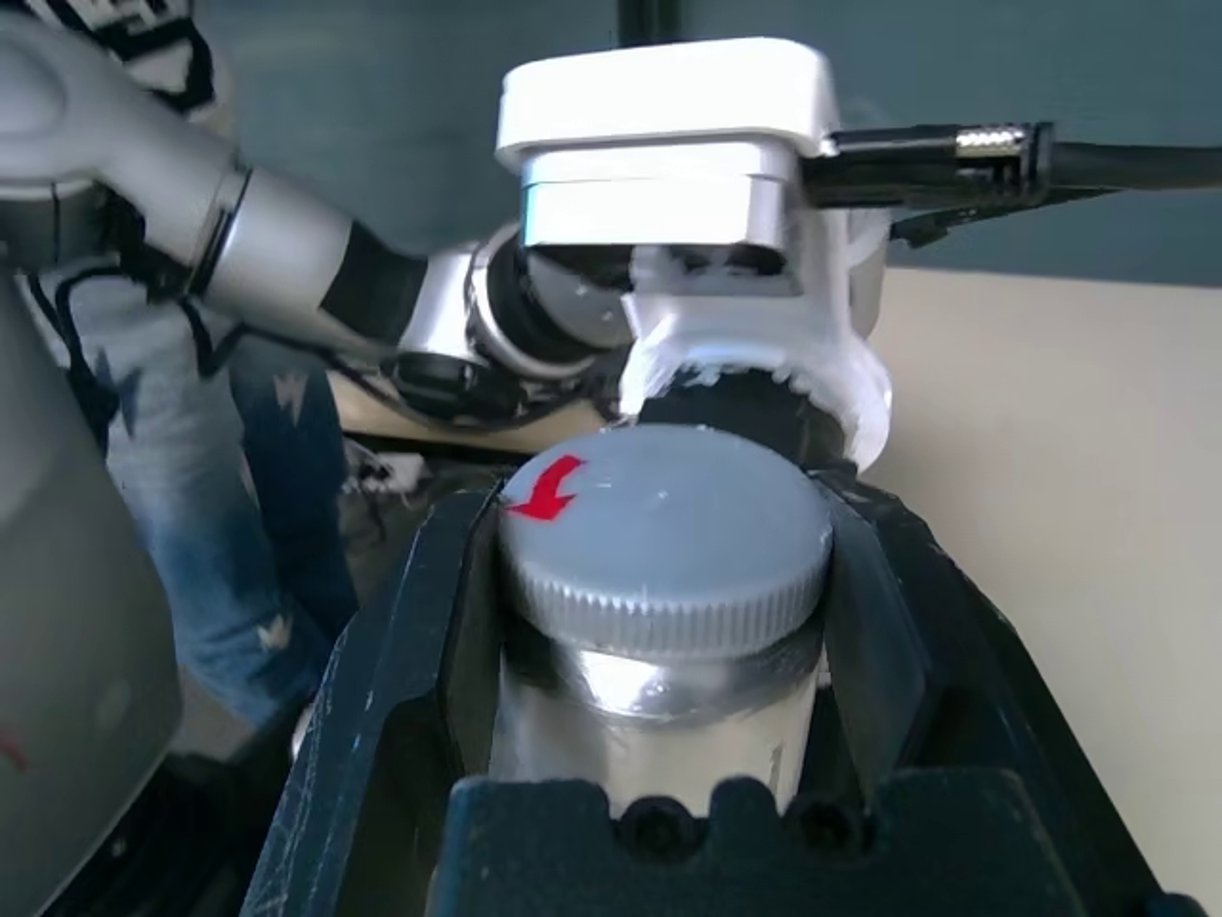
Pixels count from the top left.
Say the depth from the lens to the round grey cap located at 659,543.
105 mm
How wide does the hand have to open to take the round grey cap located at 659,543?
47 mm
